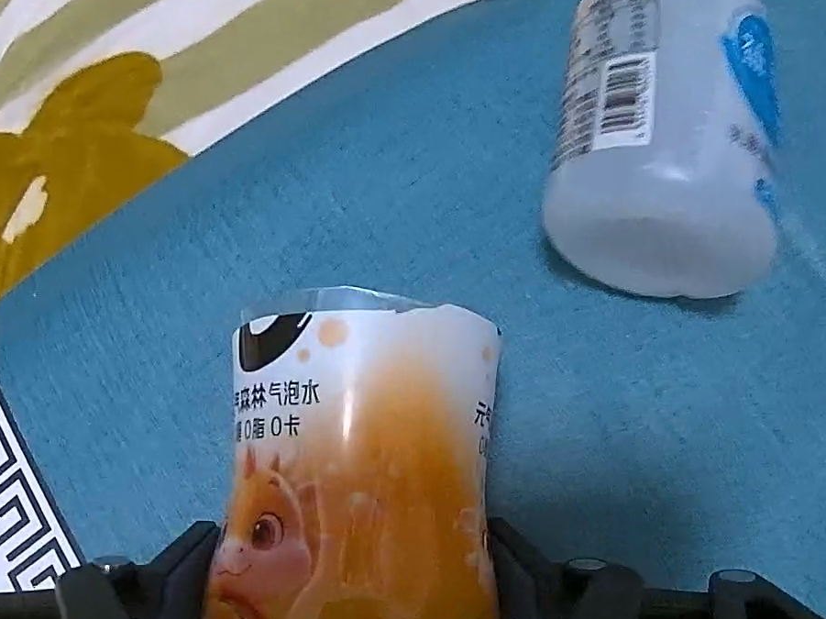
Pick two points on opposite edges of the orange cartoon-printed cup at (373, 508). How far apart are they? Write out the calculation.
Real size ≈ 4.6 cm
Endpoints: (227, 507), (485, 510)
Size in pixels = √((485 − 227)² + (510 − 507)²) = 258 px
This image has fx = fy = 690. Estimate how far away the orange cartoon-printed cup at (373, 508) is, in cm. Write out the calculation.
Depth = focal length × real size ÷ size in pixels = 690 × 4.6 ÷ 258 = 12.3 cm
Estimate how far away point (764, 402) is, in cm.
16.8
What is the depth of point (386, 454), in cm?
11.4
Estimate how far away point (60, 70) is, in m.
0.483
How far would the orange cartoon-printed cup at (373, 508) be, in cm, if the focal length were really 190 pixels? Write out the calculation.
Depth = focal length × real size ÷ size in pixels = 190 × 4.6 ÷ 258 = 3.4 cm
